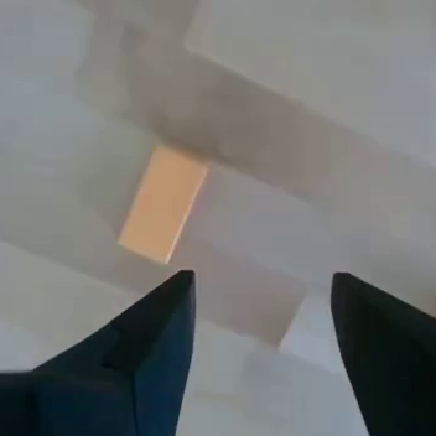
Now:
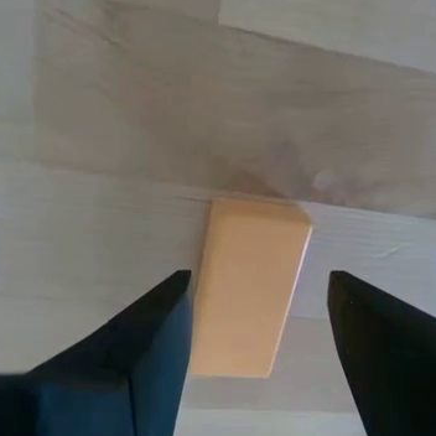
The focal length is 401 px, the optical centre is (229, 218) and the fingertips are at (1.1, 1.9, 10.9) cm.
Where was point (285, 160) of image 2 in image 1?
[202, 130]
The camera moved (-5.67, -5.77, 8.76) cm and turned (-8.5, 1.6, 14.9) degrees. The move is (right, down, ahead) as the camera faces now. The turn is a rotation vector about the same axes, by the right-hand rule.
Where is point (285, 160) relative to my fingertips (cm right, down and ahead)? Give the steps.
Match in image 1: (202, 130)
Lens distortion: small
Corrected for the turn = (202, 130) rotated by (8.5, -1.6, -14.9) degrees = (159, 77)
Shift in x = 159 - 285 = -126 px
Pixels from centre = 159 - 229 = -70 px
Depth = (focal length * move right - pixels from centre * move ahead) / shift = (401 * (-5.67) - (-70) * 8.76) / (-126) = (-2273.67 - (-613.2)) / (-126) = -1660.47 / (-126) = 13.2 cm
Right of the camera = (x - centre x) * depth / focal length = (285 - 229) * 13.2 / 401 = 1.8 cm
Down from the camera = (y - centre y) * depth / focal length = (160 - 218) * 13.2 / 401 = -1.9 cm
From the fingertips = (right, down, depth) - fingertips = (1.8, -1.9, 13.2) - (1.1, 1.9, 10.9) = (0.7, -3.8, 2.3) cm
Between the fingers? no
